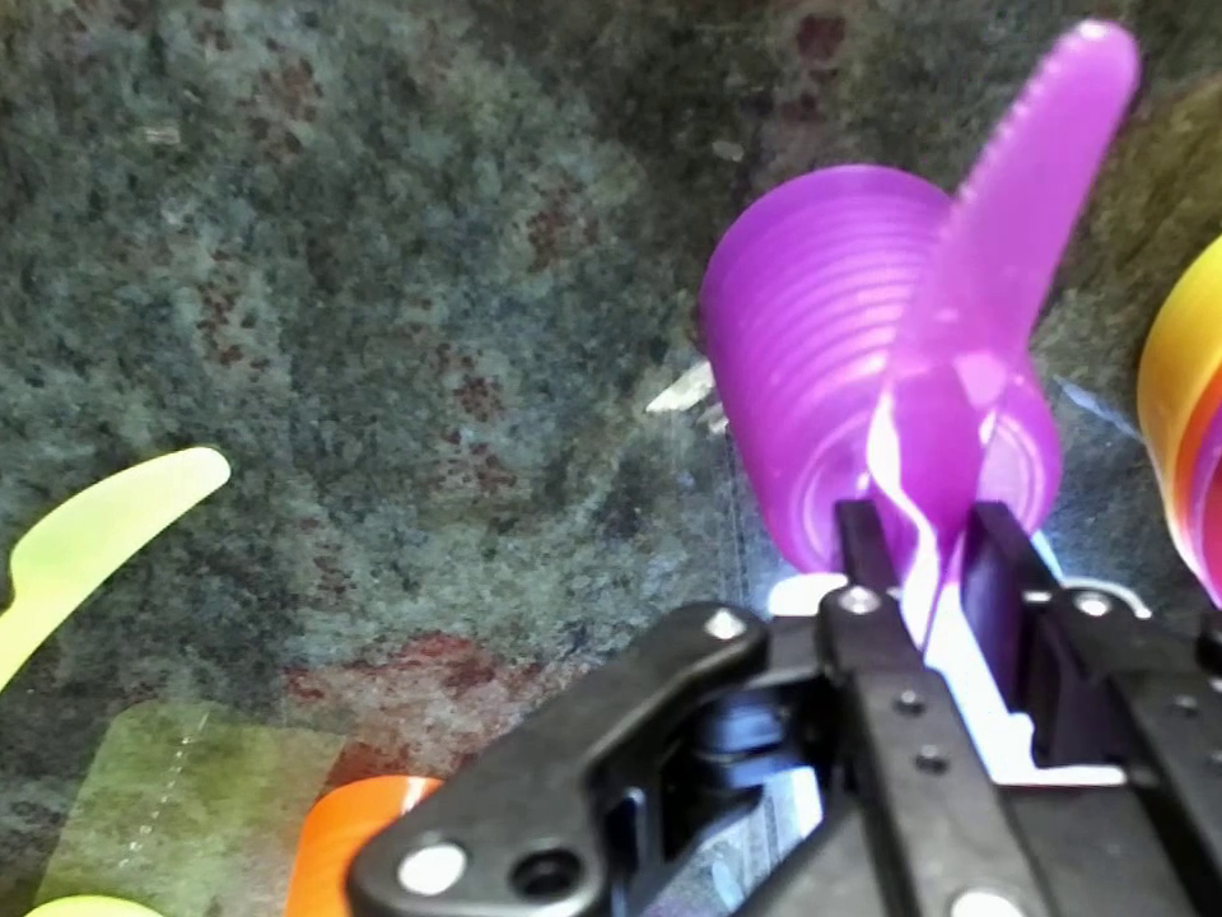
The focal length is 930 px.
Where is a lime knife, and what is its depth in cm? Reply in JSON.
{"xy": [84, 539], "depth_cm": 26.2}
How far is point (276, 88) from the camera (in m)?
0.203
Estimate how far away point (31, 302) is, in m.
0.226
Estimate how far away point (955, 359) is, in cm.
15.9
